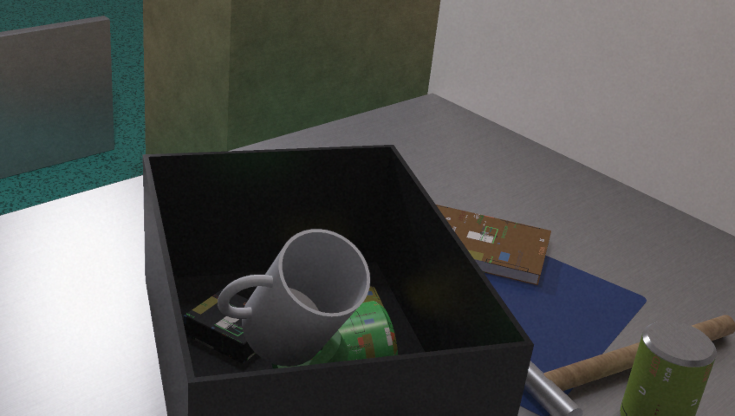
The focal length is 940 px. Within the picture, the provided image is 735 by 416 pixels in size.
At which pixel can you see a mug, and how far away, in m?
[315, 282], 0.887 m

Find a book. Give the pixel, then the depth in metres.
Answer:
(501,244), 1.270 metres

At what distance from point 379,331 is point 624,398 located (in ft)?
0.907

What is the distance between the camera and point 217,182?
110.3cm

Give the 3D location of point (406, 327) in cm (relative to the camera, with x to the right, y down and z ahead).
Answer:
(4.6, 14.0, 111.1)

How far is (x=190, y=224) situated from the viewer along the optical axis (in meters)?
1.121

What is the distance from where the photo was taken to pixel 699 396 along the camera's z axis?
95.7 cm

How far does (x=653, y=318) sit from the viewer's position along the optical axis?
118.3cm

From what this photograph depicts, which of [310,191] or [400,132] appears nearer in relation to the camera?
[310,191]

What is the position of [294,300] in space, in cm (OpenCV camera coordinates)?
(-6.0, 7.6, 77.3)

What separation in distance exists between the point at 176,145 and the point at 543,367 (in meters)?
1.839

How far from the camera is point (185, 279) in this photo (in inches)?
45.33

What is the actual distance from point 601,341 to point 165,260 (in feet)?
1.774

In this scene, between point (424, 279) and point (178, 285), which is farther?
point (178, 285)

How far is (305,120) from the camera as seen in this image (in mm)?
2683

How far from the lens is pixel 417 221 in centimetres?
107.2

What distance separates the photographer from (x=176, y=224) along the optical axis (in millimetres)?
1115

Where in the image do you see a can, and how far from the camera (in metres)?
(668, 371), 0.936 metres

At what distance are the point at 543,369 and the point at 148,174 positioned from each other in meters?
0.491

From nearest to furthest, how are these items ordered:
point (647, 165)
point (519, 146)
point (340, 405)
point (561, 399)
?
point (340, 405) → point (561, 399) → point (647, 165) → point (519, 146)
